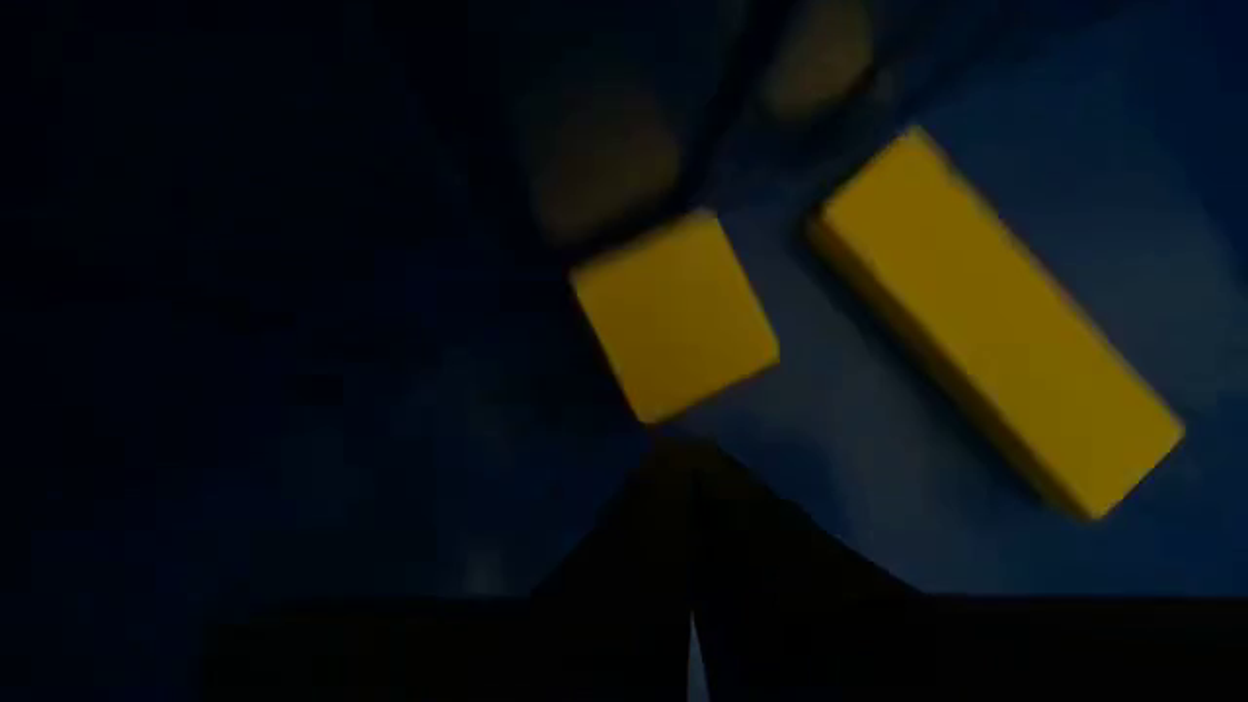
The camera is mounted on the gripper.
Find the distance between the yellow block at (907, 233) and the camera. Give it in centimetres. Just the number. 13
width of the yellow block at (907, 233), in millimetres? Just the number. 31
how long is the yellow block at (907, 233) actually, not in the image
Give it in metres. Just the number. 0.09
